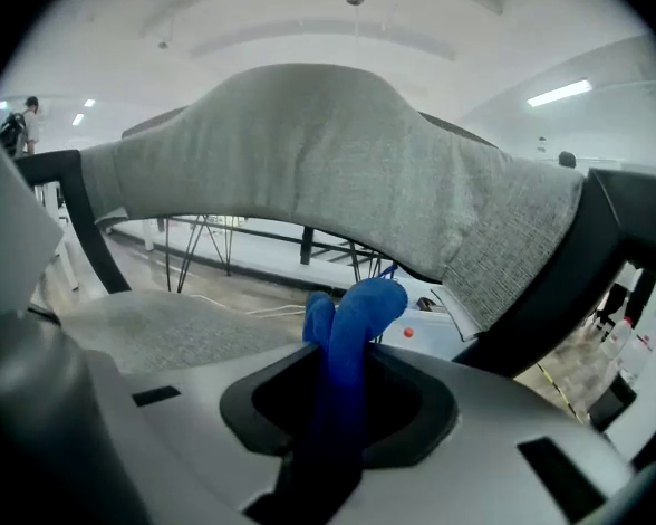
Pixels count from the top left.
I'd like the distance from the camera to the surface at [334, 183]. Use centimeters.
Around 18.8 centimeters.
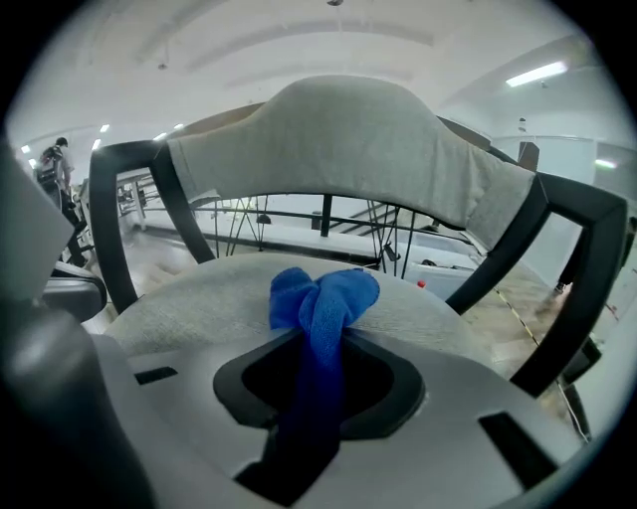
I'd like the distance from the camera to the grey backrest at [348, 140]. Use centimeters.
Around 23.6 centimeters.
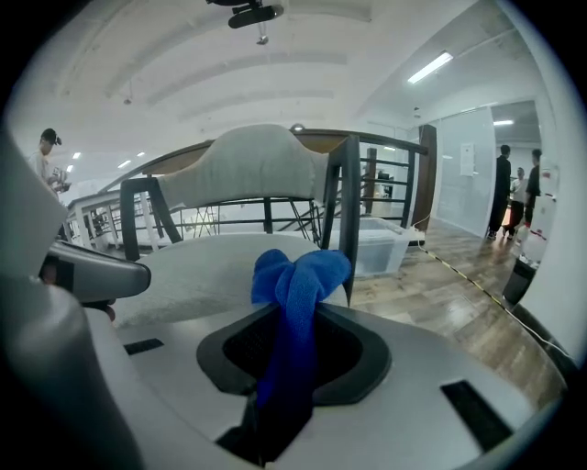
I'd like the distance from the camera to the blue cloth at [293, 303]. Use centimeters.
Around 9.4 centimeters.
